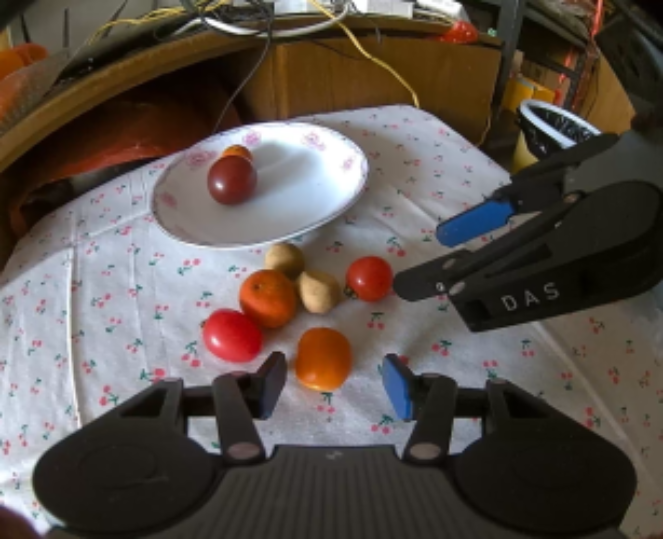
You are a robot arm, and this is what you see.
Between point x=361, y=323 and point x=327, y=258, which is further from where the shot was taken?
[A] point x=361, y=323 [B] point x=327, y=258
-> [B] point x=327, y=258
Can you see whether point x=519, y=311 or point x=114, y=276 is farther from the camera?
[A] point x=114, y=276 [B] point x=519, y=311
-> [A] point x=114, y=276
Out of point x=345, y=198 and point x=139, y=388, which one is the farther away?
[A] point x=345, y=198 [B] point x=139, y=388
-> [A] point x=345, y=198
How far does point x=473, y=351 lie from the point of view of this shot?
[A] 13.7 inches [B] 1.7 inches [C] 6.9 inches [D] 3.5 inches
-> [C] 6.9 inches
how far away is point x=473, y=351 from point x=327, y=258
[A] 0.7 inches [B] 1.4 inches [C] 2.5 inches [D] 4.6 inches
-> [D] 4.6 inches
